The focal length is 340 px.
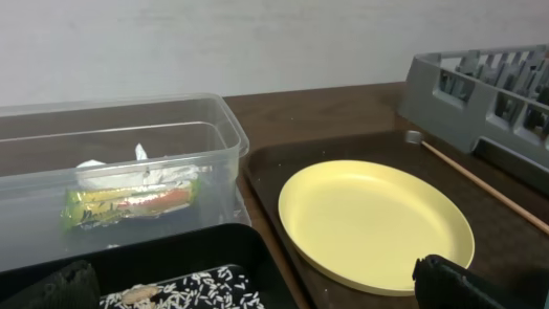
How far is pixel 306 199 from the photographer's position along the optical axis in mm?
375

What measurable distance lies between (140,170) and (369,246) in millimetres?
218

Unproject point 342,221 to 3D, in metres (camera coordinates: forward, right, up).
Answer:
(0.353, 0.069, -0.069)

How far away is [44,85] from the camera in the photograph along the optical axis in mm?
496

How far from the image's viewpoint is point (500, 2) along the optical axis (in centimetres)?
75.5

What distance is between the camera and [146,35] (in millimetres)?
518

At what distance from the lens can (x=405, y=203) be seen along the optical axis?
1.262 ft

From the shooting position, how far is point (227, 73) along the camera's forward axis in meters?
0.60

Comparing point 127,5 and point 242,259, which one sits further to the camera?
point 127,5

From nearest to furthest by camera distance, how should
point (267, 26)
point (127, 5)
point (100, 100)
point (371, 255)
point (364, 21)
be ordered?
point (371, 255) → point (127, 5) → point (100, 100) → point (267, 26) → point (364, 21)

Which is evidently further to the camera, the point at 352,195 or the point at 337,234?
the point at 352,195

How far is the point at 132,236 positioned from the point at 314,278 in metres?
0.16

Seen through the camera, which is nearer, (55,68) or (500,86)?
(55,68)

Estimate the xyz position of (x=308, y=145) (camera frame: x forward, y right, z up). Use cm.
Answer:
(47.0, 4.6, 1.3)

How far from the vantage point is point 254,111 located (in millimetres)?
576

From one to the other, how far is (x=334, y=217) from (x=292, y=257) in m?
0.08

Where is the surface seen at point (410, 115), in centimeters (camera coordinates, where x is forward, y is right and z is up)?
(59.2, 23.0, 6.6)

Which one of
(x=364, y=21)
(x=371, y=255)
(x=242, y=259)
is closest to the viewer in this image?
(x=242, y=259)

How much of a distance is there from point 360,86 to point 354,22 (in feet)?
0.44

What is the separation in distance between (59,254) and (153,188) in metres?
0.09

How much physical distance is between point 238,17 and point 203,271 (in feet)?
1.39

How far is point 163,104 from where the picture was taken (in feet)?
1.16

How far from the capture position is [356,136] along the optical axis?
0.50 meters
